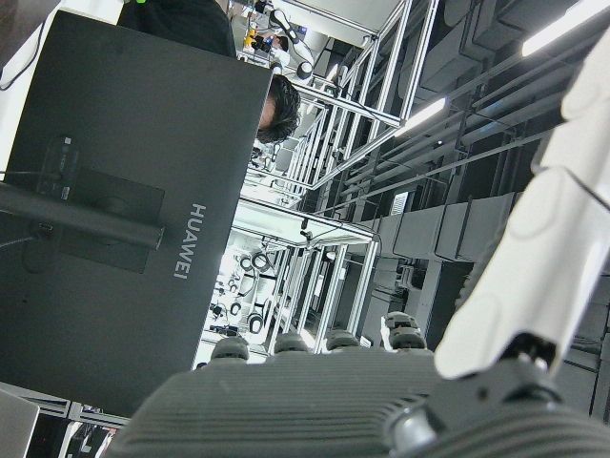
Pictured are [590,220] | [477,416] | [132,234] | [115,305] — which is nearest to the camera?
[477,416]

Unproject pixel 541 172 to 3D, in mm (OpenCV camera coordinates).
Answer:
(62, -16, 116)

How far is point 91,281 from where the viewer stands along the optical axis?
61.0 centimetres

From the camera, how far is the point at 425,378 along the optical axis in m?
0.10

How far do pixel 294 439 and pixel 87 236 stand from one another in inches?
23.00

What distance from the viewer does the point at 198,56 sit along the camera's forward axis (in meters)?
0.62

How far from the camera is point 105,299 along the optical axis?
2.010ft

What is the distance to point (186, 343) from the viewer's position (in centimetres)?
62.7

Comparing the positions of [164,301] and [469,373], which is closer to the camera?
[469,373]

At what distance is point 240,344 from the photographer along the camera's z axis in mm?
202

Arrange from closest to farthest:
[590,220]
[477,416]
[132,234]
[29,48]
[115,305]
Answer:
[477,416]
[590,220]
[132,234]
[115,305]
[29,48]

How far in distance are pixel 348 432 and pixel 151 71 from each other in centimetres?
62.7

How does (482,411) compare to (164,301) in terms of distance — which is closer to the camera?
(482,411)

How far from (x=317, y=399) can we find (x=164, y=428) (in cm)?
3.9

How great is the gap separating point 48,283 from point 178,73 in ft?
1.12

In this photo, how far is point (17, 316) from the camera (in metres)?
0.61

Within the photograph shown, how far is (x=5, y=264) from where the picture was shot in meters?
0.60

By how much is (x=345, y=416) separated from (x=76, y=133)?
631 mm

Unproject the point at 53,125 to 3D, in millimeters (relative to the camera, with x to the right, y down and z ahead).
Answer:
(-347, -147, 605)

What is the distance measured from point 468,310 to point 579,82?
83mm

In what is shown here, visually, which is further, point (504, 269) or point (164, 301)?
point (164, 301)

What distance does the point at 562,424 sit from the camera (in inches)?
2.48

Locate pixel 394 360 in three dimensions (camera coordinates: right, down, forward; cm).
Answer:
(2.1, 3.0, 10.5)
